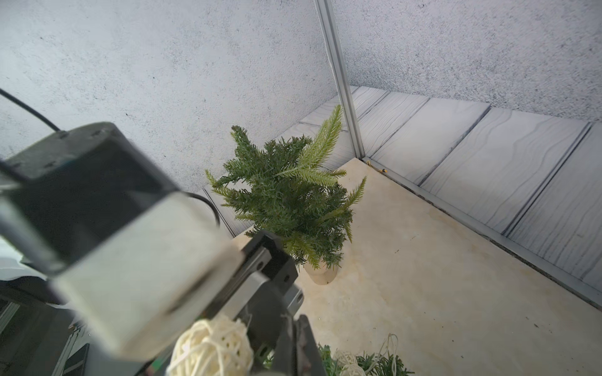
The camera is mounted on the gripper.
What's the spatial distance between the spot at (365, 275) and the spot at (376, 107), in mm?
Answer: About 453 mm
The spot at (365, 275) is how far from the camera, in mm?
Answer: About 506 mm
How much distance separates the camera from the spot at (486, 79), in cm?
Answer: About 36.4 cm
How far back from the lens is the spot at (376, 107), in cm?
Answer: About 63.4 cm
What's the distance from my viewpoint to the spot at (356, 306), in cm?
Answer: About 46.8 cm
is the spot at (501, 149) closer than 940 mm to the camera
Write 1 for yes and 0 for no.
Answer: 1
